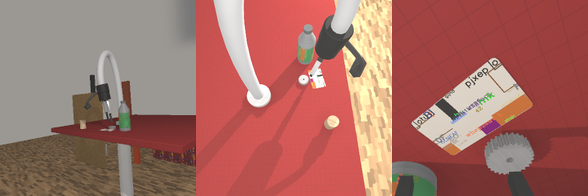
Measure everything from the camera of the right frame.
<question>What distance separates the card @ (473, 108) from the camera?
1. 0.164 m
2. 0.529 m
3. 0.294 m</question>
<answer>1. 0.164 m</answer>
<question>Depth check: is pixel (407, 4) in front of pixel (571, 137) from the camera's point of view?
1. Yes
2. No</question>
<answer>1. Yes</answer>
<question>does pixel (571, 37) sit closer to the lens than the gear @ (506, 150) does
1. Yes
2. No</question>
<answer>1. Yes</answer>
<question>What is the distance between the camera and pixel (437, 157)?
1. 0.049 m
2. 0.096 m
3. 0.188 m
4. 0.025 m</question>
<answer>3. 0.188 m</answer>
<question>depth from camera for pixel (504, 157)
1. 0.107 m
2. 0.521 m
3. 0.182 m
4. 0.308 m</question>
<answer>3. 0.182 m</answer>
